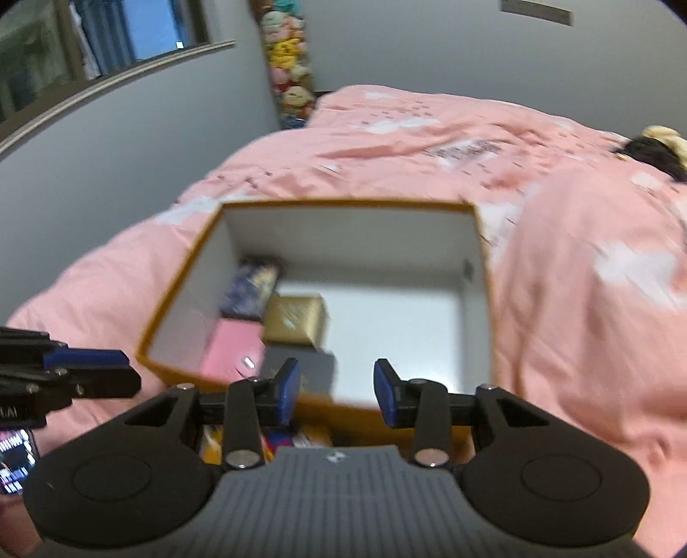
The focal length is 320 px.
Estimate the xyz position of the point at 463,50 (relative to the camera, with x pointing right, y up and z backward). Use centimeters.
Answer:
(68.6, 132.4, -133.0)

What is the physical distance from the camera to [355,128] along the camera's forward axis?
0.762m

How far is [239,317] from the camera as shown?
1.200 feet

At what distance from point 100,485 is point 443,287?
1.232ft

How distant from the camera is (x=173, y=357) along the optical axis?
0.939 ft

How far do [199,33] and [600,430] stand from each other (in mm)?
2104

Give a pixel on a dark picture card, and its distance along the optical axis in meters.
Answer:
(251, 285), 0.385 meters

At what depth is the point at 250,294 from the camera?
378 mm

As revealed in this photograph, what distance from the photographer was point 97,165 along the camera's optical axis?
96.7cm

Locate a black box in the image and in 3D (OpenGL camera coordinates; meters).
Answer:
(308,369), at (-0.028, -0.074, -0.295)

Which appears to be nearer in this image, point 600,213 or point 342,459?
point 342,459

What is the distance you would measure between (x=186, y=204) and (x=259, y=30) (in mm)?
1803

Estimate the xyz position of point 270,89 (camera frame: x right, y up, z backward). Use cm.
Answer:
(-46.0, 133.5, -183.6)

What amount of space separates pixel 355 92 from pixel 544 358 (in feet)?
3.559

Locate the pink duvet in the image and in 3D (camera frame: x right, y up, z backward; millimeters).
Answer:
(579,301), at (202, -10, -217)

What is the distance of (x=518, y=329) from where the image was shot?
26.1cm

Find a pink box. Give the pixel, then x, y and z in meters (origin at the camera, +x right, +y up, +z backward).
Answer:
(233, 349), at (-0.115, -0.065, -0.337)

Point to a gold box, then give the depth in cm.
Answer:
(297,319), 32.3 cm

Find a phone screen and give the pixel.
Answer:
(14,464)

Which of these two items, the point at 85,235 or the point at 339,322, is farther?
the point at 85,235

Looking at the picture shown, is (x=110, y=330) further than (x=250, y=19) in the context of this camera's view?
No

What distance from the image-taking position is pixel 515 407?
77 millimetres

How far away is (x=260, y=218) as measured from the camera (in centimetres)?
35.7
